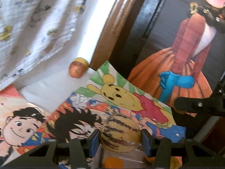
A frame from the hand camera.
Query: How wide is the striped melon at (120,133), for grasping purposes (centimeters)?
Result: 4.1 cm
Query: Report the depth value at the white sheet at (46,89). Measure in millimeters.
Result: 357 mm
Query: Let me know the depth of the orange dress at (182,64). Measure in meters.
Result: 0.744 m
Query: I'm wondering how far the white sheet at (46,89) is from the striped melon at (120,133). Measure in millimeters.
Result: 324 mm
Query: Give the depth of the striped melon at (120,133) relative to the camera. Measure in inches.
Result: 5.0 in
